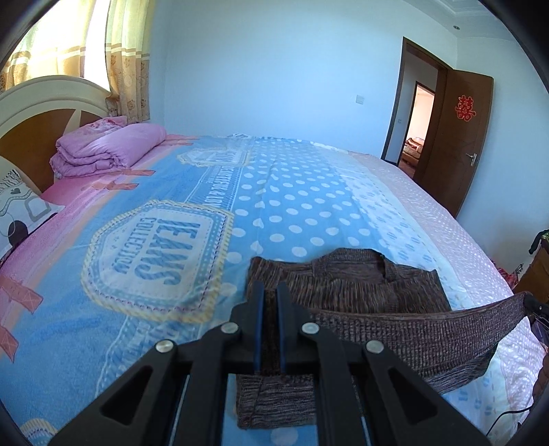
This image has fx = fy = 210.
depth of the brown knit garment at (347, 285)
[centimeters] Tell me briefly.
Answer:
About 34.6 cm.
How far is the bed at (292, 192) from me, looking through this camera? [centimeters] Tell me briefly.
Answer:
It's about 62.1 cm away.
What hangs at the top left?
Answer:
It is a pair of light yellow patterned curtains.
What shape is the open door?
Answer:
Tall and rectangular
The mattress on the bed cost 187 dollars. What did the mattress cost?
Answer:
187 dollars
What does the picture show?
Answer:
A bedroom with a dark brown garment spread on a large bed with a blue and pink patterned sheet, and a gripper in the foreground.
